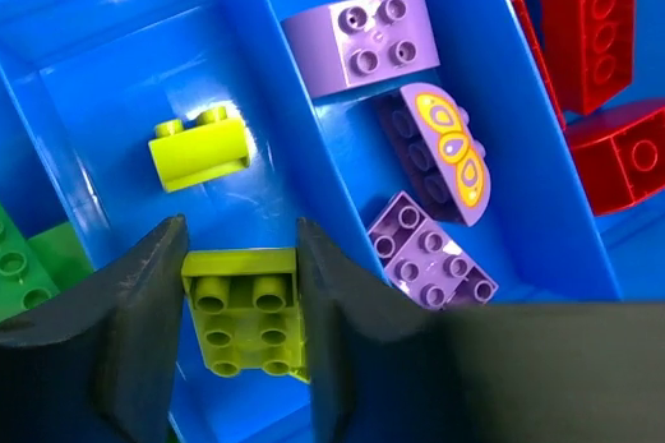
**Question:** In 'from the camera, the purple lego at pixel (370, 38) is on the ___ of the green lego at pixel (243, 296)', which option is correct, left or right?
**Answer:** right

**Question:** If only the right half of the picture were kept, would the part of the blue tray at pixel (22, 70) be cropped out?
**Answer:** yes

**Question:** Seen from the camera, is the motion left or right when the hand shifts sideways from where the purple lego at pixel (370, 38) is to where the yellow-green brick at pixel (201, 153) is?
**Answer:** left

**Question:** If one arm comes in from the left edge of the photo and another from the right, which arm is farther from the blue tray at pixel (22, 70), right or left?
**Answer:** right

